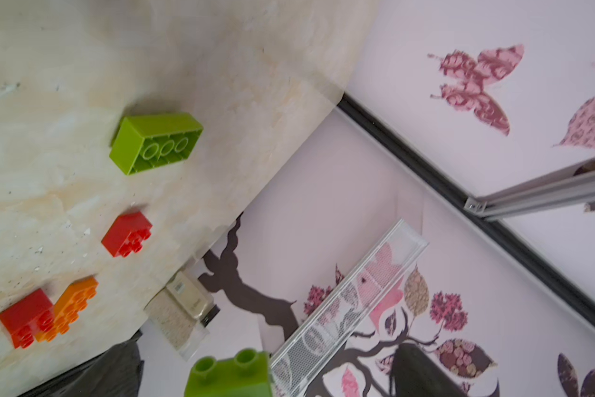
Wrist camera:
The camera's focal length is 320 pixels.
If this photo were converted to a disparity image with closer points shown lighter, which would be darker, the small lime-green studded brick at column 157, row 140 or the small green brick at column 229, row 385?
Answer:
The small lime-green studded brick
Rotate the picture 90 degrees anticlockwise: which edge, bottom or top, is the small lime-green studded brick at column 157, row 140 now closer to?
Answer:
Bottom
